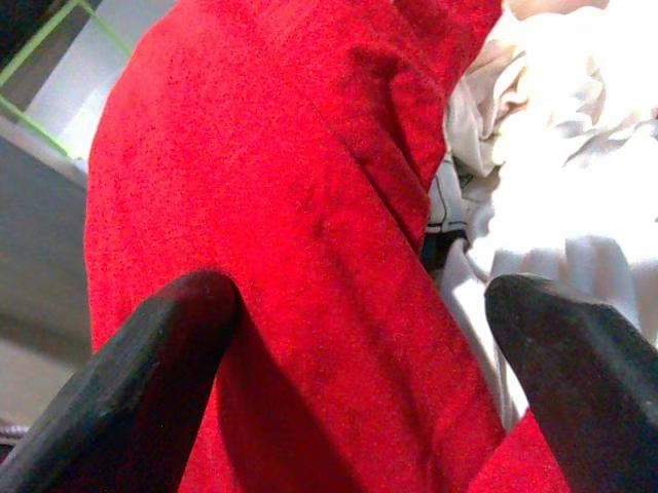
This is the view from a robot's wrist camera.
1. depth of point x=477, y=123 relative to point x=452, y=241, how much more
4.1 cm, approximately.
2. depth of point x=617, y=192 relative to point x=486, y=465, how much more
7.8 cm, approximately.
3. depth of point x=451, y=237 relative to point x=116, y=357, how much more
10.1 cm, approximately.
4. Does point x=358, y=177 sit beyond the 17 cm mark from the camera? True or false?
False
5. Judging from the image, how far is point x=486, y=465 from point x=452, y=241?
roughly 9.0 cm
